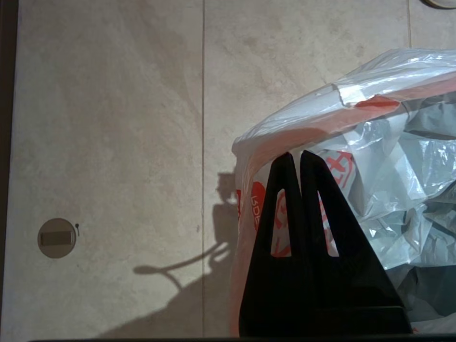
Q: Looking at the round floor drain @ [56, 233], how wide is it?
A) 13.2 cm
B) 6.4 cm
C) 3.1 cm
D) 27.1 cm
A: B
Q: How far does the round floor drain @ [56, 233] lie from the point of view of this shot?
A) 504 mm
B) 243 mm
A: A
